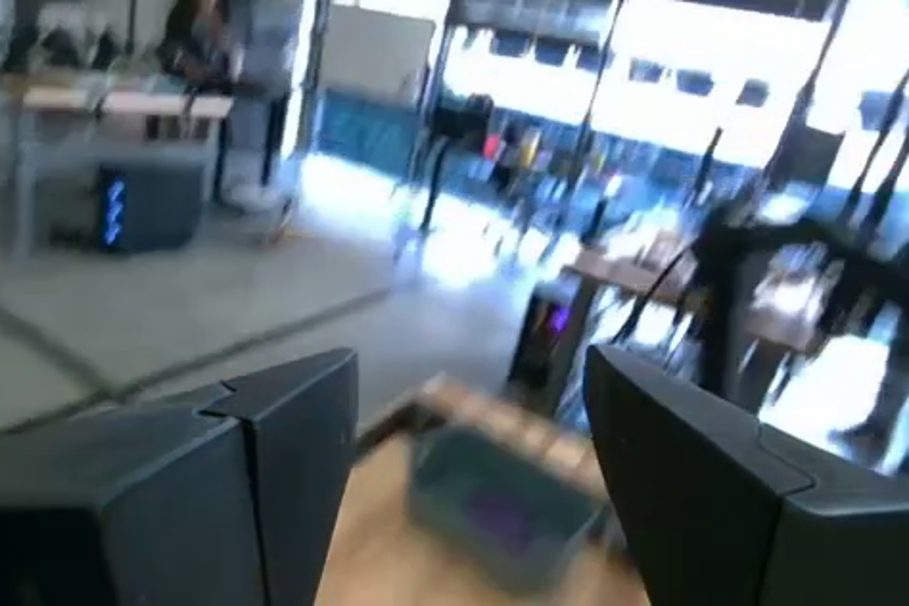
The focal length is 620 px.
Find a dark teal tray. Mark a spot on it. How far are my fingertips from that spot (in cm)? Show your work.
Where the fingertips would meet: pixel (470, 376), depth: about 11.0 cm
Dark teal tray: pixel (486, 499), depth: about 75.5 cm
Forward = object depth - fingertip depth = 75.5 - 11.0 = 64.5 cm
Right of the fingertips: about 7.9 cm
Down from the fingertips: about 26.4 cm
Distance = sqrt(forward^2 + right^2 + down^2) = sqrt(64.5^2 + 7.9^2 + 26.4^2) = 70.1 cm
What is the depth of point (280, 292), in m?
3.408
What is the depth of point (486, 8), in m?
4.701
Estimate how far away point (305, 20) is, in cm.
493.0
